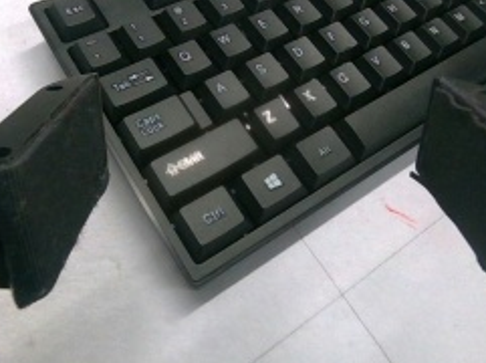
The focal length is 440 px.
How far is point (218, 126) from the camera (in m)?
0.16
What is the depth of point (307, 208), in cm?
15.0
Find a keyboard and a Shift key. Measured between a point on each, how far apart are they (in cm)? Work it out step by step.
Keyboard: pixel (267, 47), depth ≈ 17.8 cm
Shift key: pixel (196, 166), depth ≈ 14.7 cm
Difference in the image plane ≈ 5.4 cm
Depth difference = 17.8 - 14.7 = 3.1 cm
Total distance = sqrt(difference in the image plane^2 + depth difference^2) = sqrt(5.4^2 + 3.1^2) = 6.2 cm
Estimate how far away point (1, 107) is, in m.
0.17
